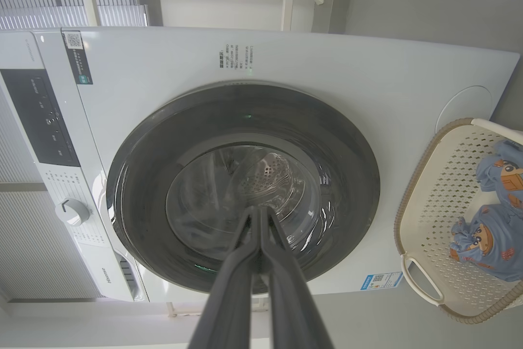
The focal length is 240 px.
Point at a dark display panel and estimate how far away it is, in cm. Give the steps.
Position in the image: (38, 116)
Edges: (22, 69), (56, 164)
Span in the image = sqrt((56 - 22)^2 + (164 - 69)^2) = 101 px
Physical span ≈ 14.9 cm
Depth = focal length * physical span / span in the image = 240 * 14.9 / 101 = 35.4 cm
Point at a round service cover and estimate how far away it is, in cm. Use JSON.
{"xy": [464, 109], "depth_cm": 39.5}
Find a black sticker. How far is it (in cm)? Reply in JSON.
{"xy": [77, 56], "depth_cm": 31.1}
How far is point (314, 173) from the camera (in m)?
0.42
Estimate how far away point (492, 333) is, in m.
0.42
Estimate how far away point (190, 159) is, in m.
0.39
